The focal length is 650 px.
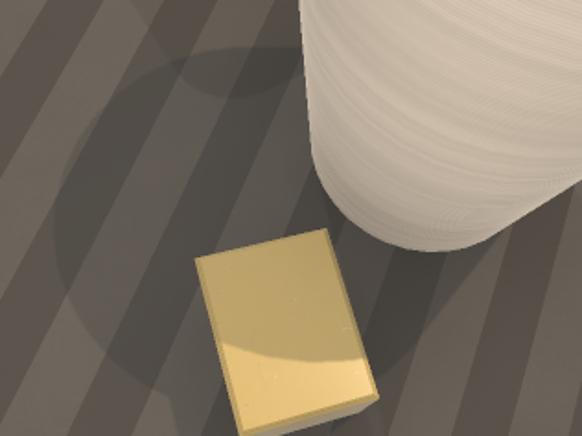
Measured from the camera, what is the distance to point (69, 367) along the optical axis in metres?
0.150

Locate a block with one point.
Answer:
(286, 335)

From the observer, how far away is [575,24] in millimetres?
70

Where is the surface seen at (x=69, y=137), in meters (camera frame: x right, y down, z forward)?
(-0.056, -0.020, 0.173)

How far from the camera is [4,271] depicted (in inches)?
6.23

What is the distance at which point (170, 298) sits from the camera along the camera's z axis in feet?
0.517

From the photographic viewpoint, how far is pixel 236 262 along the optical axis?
0.435 feet

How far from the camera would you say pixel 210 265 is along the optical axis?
132 millimetres

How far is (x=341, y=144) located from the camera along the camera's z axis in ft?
0.440

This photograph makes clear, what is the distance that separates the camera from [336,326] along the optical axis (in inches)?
5.05

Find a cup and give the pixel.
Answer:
[549, 39]
